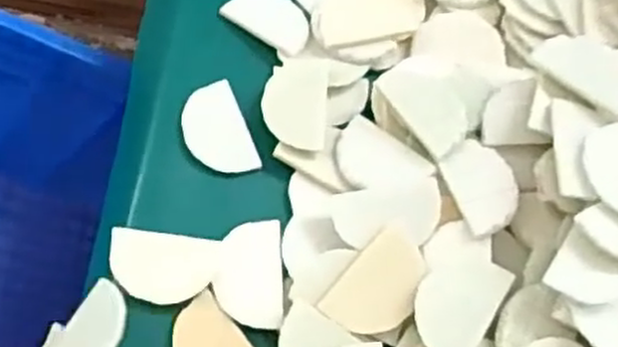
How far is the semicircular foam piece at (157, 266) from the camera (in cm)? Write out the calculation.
Edge pixels: (108, 260), (214, 275)
Physical size ≈ 6.7 cm
Apparent size = √((214 − 108)² + (275 − 260)²) = 107 px
Focal length ≈ 760 px
Distance = focal length × physical size ÷ apparent size = 760 × 6.7 ÷ 107 = 47.6 cm
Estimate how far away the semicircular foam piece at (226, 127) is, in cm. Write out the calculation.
Edge pixels: (199, 88), (233, 175)
Physical size ≈ 6.5 cm
Apparent size = √((233 − 199)² + (175 − 88)²) = 93 px
Distance = focal length × physical size ÷ apparent size = 760 × 6.5 ÷ 93 = 53.1 cm
